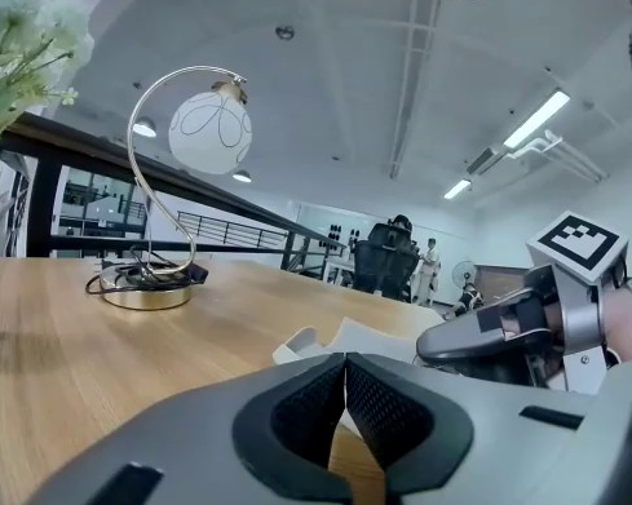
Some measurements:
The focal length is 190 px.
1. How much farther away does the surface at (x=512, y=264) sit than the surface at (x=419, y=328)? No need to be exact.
~245 cm.
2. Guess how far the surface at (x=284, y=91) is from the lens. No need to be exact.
~301 cm.
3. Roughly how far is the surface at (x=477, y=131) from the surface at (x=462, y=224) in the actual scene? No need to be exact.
~299 cm.
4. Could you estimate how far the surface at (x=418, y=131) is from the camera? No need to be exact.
~306 cm.
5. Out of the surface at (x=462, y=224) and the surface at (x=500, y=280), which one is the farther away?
The surface at (x=462, y=224).
